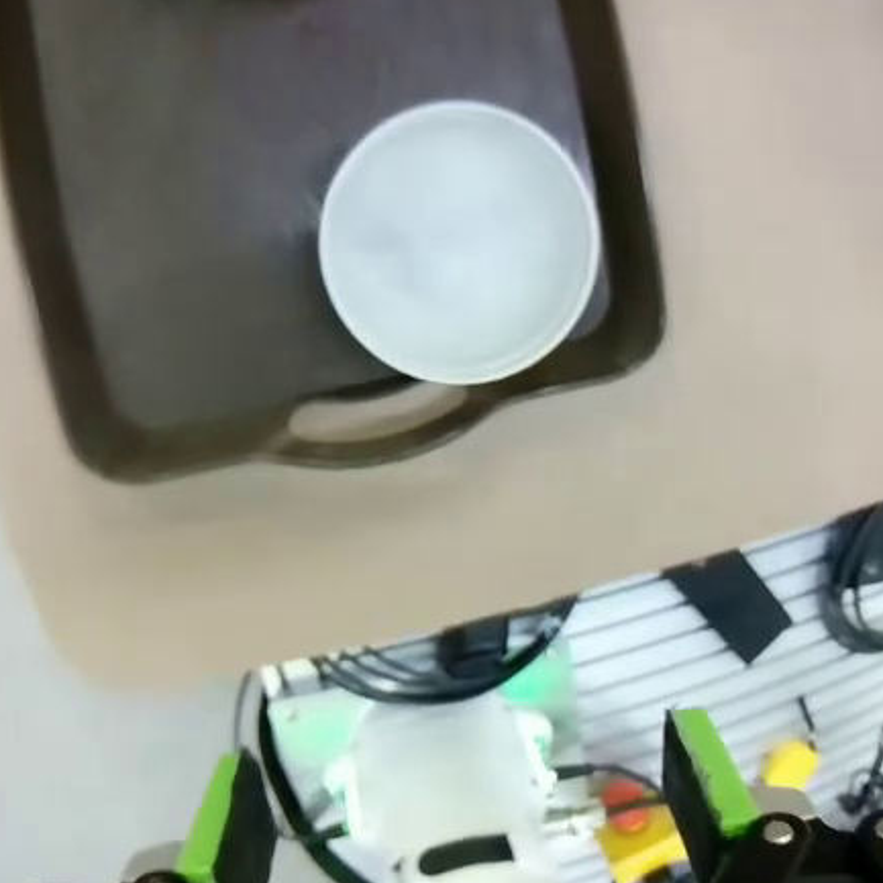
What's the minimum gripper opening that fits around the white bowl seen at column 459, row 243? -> 12.4 centimetres
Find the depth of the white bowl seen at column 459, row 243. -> 32.3 centimetres
